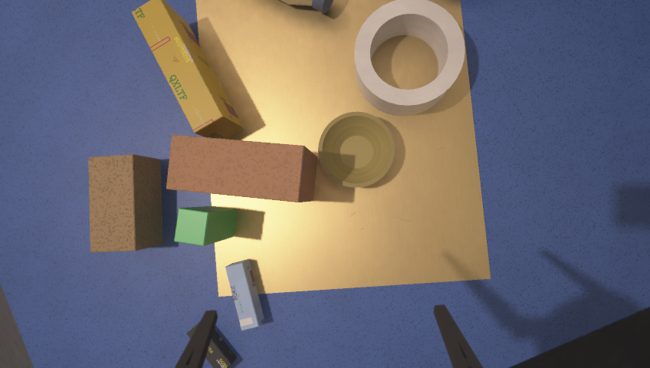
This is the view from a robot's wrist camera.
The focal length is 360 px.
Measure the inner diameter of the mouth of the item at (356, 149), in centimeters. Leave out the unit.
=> 7.1
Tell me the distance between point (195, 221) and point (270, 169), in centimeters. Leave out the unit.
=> 9.1
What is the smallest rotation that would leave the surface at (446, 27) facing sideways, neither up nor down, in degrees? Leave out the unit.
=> 89
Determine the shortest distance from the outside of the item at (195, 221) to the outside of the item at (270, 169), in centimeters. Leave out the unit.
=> 1.7
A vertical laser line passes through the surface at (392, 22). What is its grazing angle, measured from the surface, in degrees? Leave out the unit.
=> 1
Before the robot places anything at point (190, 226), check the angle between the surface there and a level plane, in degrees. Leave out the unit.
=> 0
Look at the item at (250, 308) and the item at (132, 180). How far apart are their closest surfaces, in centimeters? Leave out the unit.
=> 8.7
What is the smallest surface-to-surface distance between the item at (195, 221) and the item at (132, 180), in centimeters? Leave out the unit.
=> 5.7
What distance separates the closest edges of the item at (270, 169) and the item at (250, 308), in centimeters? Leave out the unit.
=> 7.3
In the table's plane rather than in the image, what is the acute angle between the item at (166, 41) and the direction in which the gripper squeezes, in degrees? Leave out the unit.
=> 63
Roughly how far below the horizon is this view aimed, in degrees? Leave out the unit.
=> 84
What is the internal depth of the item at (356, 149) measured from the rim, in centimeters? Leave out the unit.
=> 2.1
